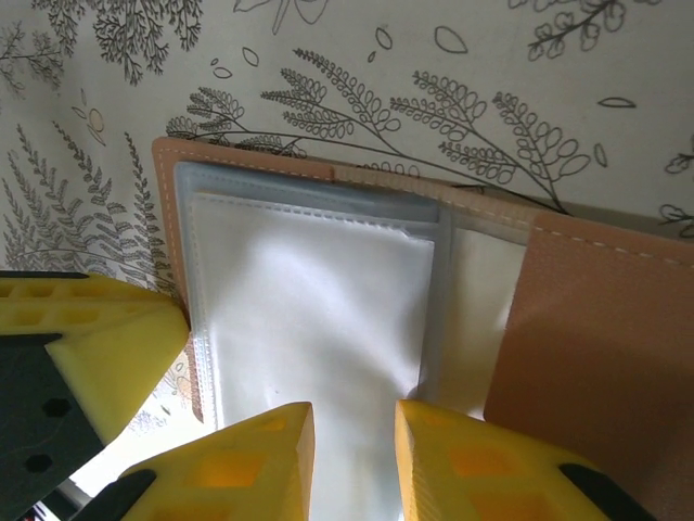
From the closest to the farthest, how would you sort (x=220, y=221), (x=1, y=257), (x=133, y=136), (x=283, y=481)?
(x=283, y=481)
(x=220, y=221)
(x=133, y=136)
(x=1, y=257)

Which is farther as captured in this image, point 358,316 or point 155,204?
point 155,204

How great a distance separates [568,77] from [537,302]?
0.121 feet

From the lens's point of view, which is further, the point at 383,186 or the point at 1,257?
the point at 1,257

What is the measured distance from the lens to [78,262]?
0.576 ft

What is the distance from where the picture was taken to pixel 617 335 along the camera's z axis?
66 millimetres

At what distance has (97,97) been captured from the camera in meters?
0.133

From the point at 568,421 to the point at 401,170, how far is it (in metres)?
0.057

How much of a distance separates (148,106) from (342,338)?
8.8 cm

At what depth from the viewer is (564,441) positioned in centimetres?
7.7

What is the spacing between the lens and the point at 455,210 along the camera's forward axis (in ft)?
0.261

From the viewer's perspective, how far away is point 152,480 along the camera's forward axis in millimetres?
61

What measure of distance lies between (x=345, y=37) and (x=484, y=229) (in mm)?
47

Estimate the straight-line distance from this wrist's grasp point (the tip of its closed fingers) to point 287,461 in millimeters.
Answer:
30

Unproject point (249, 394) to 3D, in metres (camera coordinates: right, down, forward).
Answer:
(-0.029, 0.039, 0.123)

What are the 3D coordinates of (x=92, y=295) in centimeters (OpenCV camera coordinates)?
(-8.5, 1.2, 13.8)

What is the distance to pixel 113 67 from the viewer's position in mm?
125

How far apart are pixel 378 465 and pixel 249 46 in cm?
10.7

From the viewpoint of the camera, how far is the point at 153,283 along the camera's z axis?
0.494ft

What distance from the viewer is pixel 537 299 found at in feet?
0.236

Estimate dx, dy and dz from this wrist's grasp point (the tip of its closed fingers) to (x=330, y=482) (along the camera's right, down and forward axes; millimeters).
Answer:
(-7, 26, 24)

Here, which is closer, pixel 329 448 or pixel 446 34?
pixel 446 34

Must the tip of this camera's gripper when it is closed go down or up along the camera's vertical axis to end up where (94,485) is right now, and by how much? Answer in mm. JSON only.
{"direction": "down", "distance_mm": 105}

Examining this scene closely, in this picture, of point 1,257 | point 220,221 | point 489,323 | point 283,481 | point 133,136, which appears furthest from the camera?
point 1,257

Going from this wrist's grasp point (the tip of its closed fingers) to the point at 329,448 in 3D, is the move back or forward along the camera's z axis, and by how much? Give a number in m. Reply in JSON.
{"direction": "forward", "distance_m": 0.020}

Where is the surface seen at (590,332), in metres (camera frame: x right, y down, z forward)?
(0.039, 0.012, 0.068)
